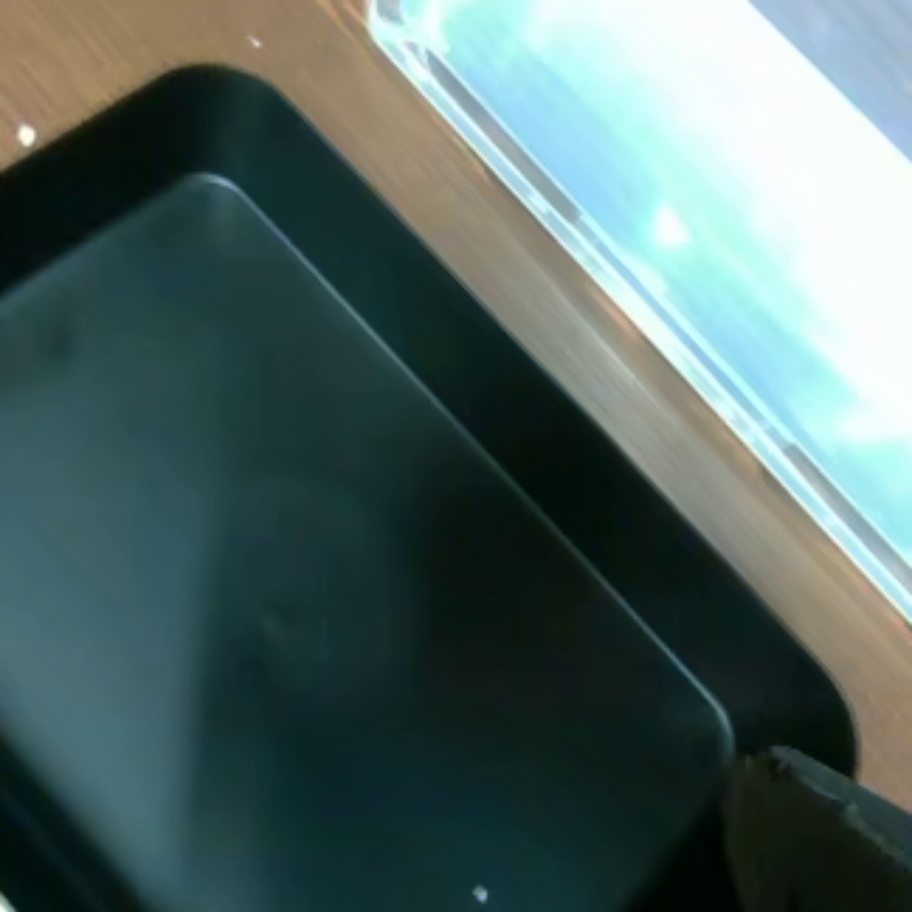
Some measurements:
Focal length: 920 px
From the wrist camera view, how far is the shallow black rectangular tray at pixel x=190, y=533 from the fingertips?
~16.8 centimetres

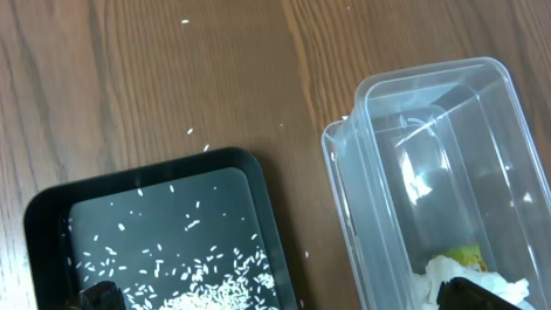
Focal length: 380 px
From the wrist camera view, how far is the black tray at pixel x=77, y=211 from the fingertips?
~28.7 centimetres

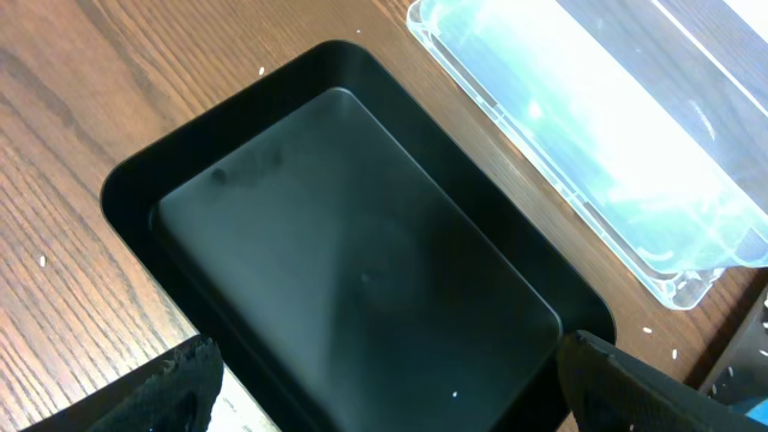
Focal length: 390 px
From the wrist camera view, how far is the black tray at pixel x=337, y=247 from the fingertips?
~16.6 centimetres

